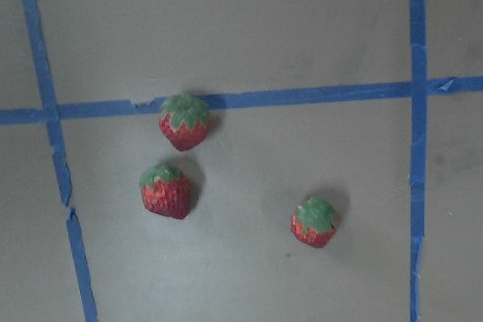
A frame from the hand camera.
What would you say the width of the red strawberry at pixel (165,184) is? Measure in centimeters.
About 3.0 cm, judging by the image.
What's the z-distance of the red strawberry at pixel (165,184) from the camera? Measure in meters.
Depth: 0.283 m.
